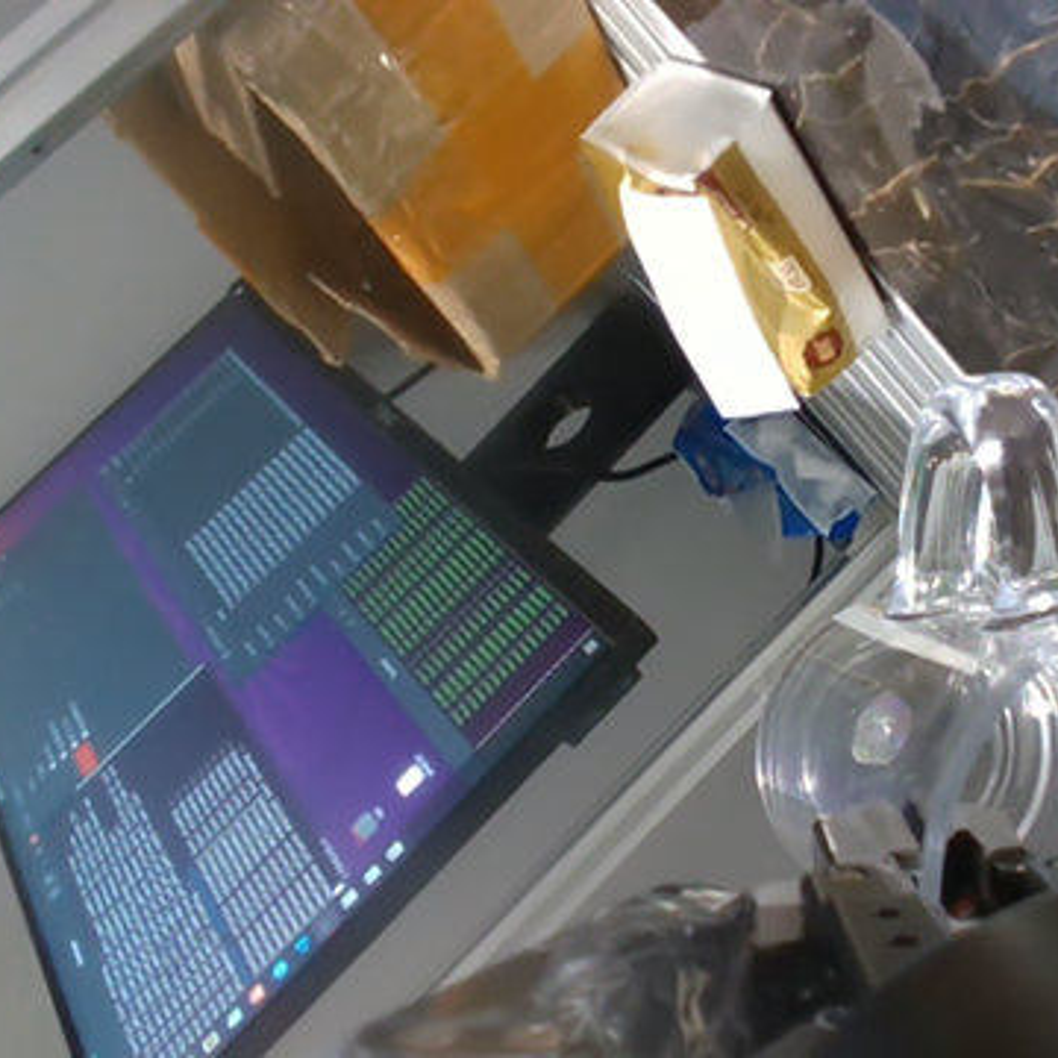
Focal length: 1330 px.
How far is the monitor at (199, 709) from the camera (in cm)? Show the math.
Physical size ≈ 31.9 cm
Endpoints: (18, 889), (453, 459)
Size in pixels = √((453 − 18)² + (889 − 459)²) = 612 px
Distance = focal length × physical size / size in pixels = 1330 × 31.9 / 612 = 69.3 cm
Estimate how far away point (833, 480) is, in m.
0.77
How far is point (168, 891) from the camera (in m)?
0.64
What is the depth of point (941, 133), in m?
0.43
